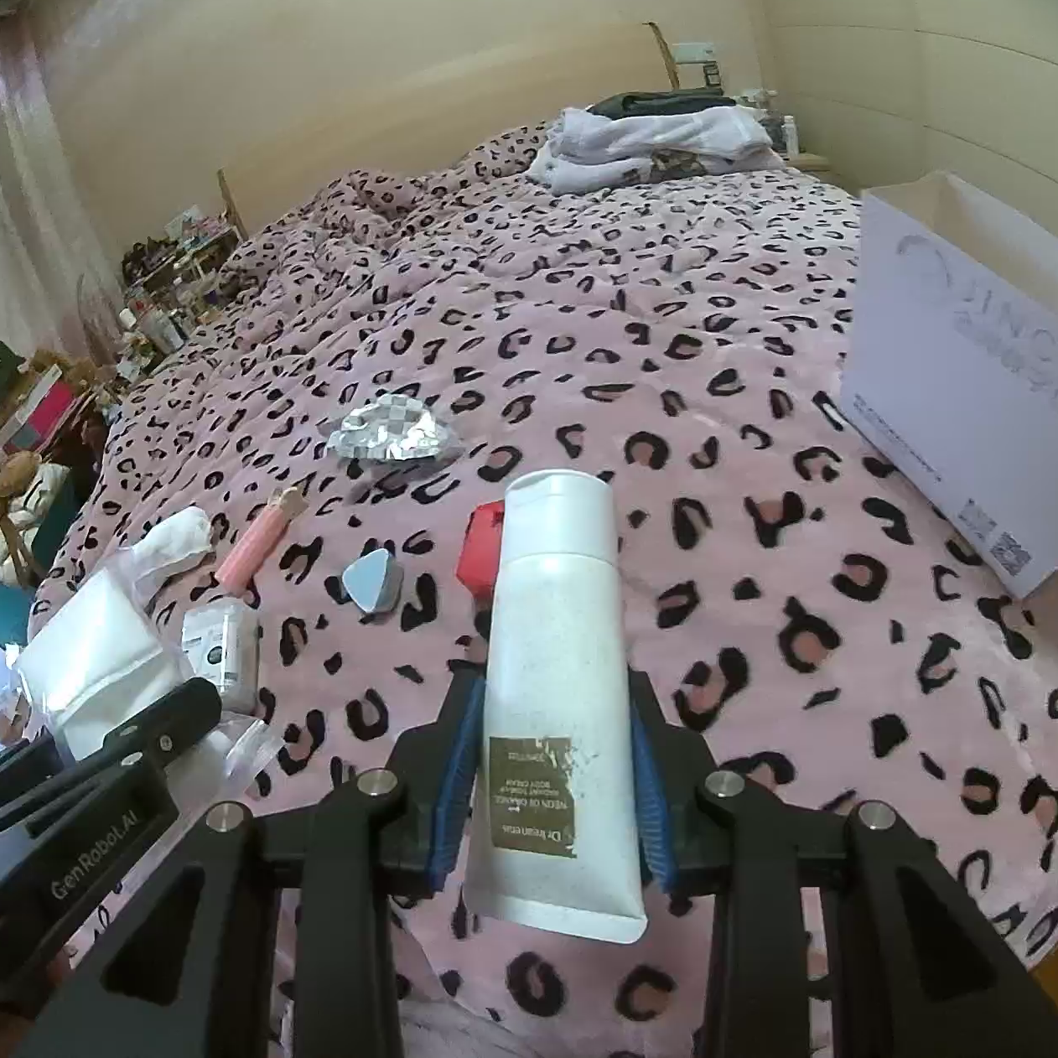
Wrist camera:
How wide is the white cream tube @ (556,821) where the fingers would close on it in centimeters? 3.0 cm
